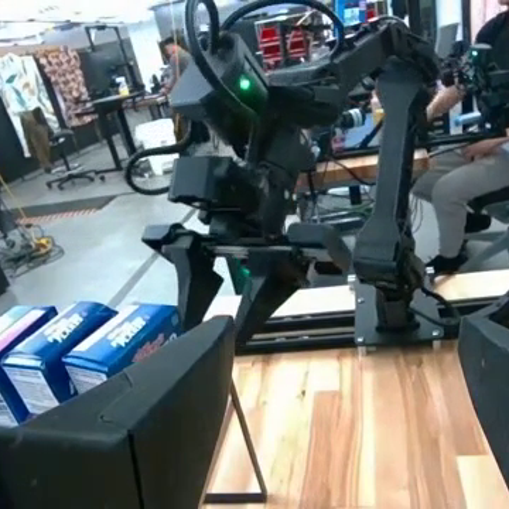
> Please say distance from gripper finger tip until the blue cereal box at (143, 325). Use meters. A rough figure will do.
~0.24m
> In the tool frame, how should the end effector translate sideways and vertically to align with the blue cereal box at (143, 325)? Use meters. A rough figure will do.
left 0.13m, down 0.09m
